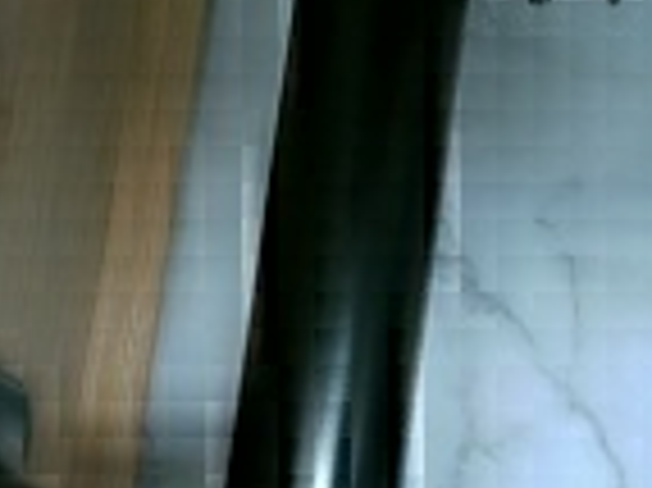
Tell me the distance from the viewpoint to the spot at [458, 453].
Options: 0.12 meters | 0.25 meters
0.25 meters
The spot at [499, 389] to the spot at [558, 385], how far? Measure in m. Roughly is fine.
0.01 meters.
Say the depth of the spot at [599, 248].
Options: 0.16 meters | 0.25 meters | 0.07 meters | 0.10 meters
0.25 meters
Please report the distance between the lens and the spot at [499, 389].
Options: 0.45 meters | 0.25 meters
0.25 meters
